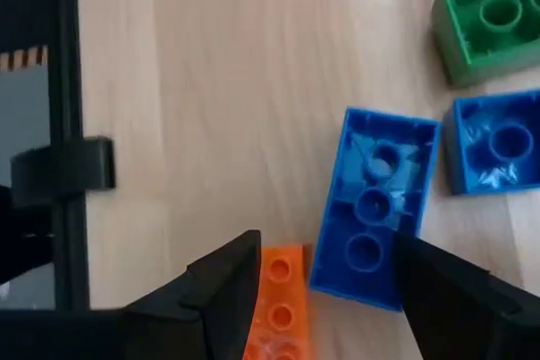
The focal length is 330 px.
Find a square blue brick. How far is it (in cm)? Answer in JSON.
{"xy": [508, 143], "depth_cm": 11.1}
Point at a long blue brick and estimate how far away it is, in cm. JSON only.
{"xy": [374, 218], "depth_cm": 11.4}
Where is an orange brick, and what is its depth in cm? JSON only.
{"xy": [279, 300], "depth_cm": 11.8}
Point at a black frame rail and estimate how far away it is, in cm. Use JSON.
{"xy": [66, 152], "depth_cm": 16.2}
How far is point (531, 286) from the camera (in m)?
0.119
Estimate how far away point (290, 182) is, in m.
0.142
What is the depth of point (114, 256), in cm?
15.6
